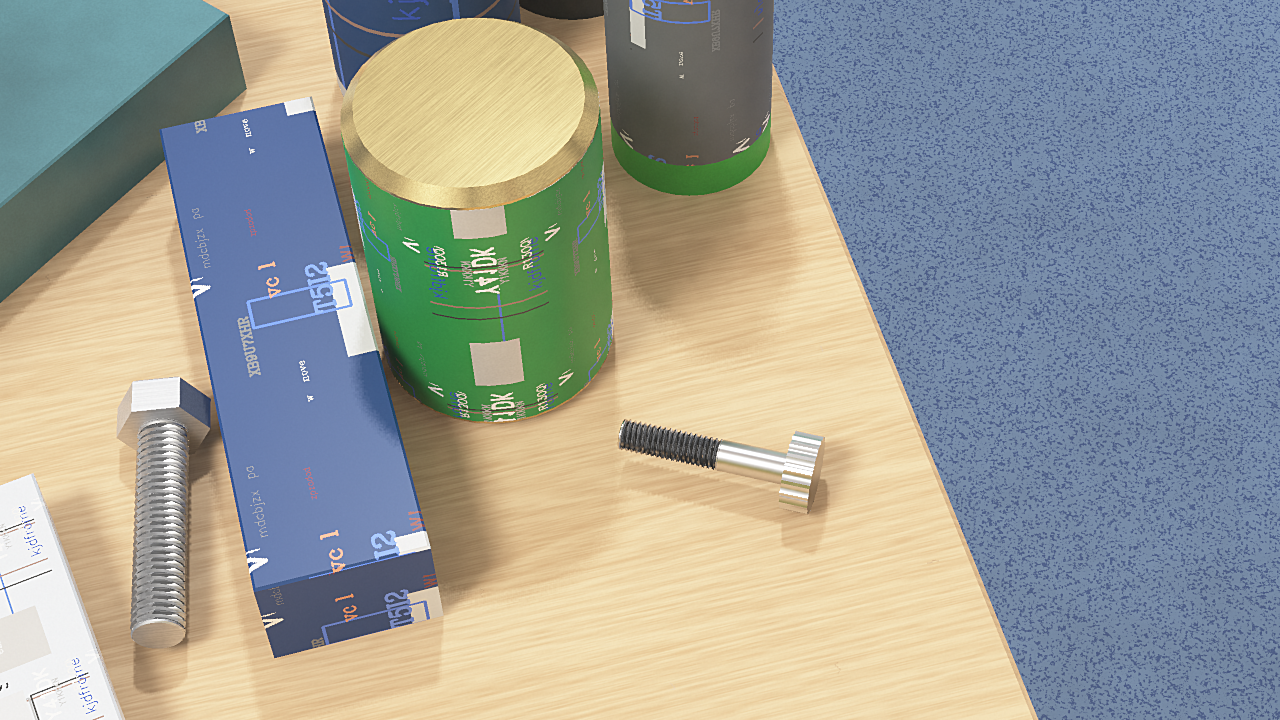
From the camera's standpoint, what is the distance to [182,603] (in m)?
0.663

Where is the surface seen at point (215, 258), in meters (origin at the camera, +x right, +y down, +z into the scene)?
(-0.132, -0.031, 0.710)

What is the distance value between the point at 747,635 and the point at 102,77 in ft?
0.944

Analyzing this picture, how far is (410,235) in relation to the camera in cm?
64.5

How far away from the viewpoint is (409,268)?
2.161 feet

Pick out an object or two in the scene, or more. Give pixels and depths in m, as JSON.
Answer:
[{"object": "can", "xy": [483, 216], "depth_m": 0.633}, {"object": "box", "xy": [298, 381], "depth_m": 0.680}]

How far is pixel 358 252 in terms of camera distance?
760mm

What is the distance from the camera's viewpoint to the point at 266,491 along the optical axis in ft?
2.154

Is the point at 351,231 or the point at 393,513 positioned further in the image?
the point at 351,231

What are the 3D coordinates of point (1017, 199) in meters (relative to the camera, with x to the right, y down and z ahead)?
(0.292, -0.124, 1.770)

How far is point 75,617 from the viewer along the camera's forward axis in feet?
2.126

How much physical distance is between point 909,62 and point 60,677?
132.5 cm

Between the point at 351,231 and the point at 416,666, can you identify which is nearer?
the point at 416,666

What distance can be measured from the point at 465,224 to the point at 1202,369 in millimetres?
1129

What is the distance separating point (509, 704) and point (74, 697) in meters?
0.121

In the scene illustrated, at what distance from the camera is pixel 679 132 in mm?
746

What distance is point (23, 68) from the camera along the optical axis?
0.764m

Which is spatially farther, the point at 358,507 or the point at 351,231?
the point at 351,231
